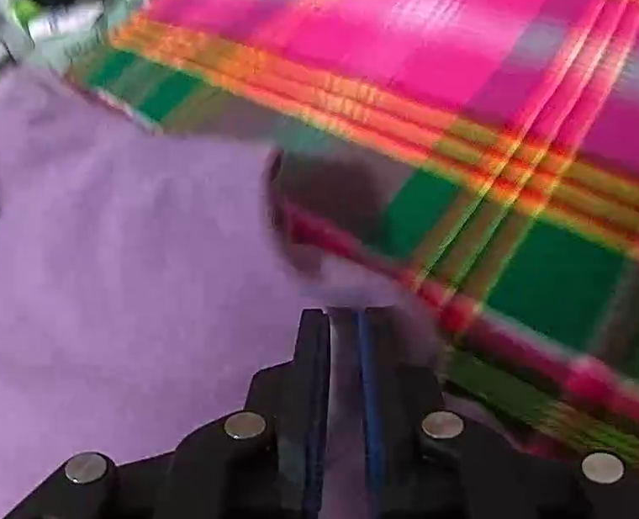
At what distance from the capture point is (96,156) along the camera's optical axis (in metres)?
0.210

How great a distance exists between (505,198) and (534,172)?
0.59 inches

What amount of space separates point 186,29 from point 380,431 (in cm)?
29.8

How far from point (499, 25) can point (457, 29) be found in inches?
0.79

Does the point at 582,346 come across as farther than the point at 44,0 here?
No

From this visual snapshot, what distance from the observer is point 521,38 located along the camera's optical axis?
0.665 ft

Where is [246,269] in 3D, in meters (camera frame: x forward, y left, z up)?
(0.157, 0.022, -0.003)

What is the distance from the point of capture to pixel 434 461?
77 mm

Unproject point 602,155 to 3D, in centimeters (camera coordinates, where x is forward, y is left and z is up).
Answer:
(16.2, -10.2, 3.5)

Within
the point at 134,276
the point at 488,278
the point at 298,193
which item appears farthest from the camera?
the point at 298,193

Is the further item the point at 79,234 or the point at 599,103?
the point at 79,234

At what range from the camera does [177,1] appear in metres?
0.333

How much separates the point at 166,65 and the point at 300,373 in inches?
9.87

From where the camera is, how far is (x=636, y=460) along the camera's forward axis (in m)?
0.115

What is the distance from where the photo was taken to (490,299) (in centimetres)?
15.4

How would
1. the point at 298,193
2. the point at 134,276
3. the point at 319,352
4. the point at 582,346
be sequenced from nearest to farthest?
the point at 319,352, the point at 582,346, the point at 134,276, the point at 298,193

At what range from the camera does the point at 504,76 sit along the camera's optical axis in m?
0.195

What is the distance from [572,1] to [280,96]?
0.152 meters

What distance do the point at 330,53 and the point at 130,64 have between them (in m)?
0.148

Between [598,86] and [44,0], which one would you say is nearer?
[598,86]

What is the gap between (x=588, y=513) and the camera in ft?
0.196

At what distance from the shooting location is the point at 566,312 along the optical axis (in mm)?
143

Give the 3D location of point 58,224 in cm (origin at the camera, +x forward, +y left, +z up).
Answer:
(20.6, 11.5, 1.2)
